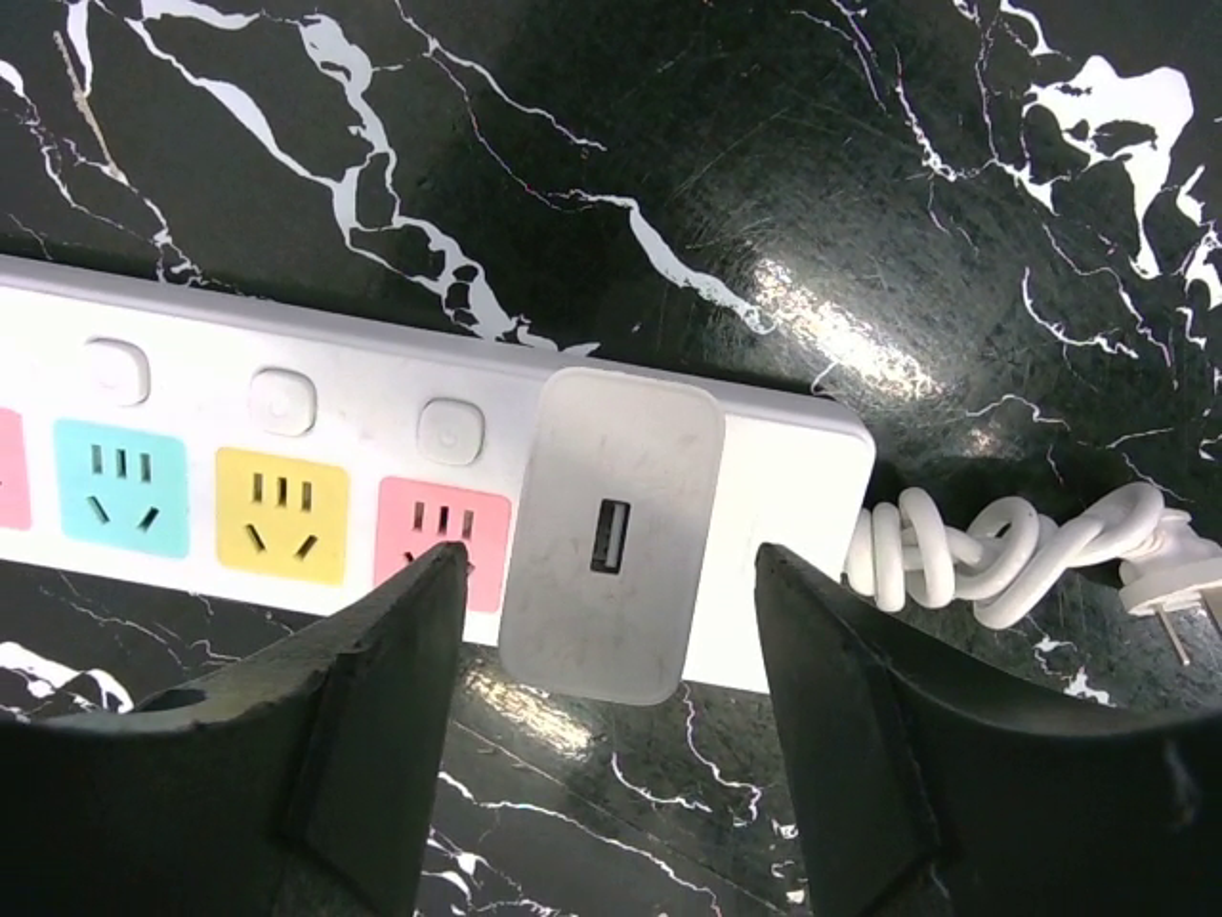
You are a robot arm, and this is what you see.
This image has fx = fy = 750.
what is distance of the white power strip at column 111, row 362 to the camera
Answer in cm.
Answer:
17.9 cm
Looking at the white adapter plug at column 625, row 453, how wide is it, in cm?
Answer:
3.2 cm
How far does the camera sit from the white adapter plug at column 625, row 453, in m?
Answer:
0.124 m
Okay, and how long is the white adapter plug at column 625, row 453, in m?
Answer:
0.058 m
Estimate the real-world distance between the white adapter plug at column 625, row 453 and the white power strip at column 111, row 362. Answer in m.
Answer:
0.138 m
